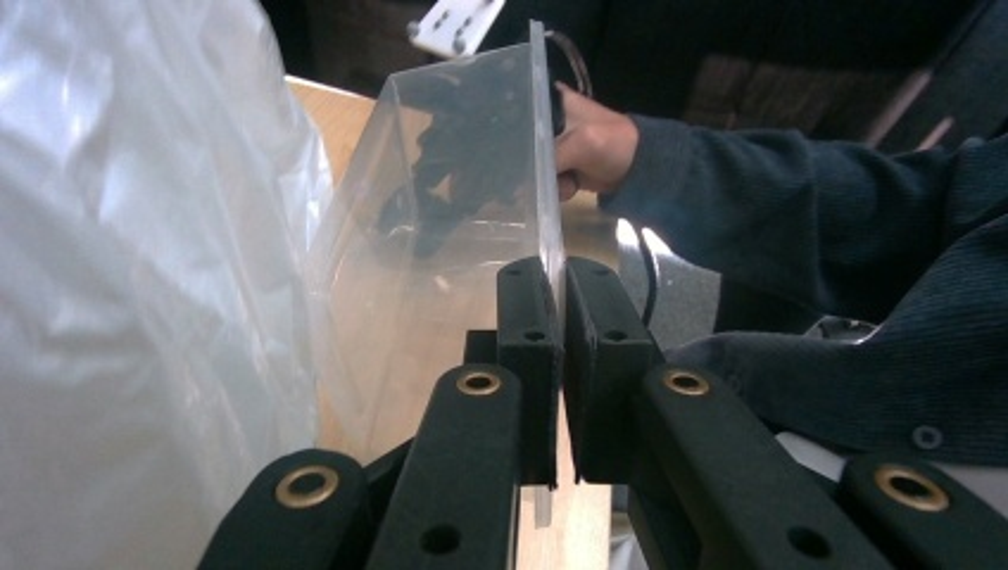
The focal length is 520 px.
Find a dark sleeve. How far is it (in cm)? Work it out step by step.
Location: (799, 214)
Endpoints: (764, 288), (788, 130)
Apparent size = √((788 − 764)² + (288 − 130)²) = 160 px
Actual size ≈ 11.8 cm
Depth = focal length × actual size / apparent size = 520 × 11.8 / 160 = 38.4 cm
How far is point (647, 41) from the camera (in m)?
1.167
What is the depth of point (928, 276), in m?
0.278
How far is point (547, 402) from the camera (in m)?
0.081
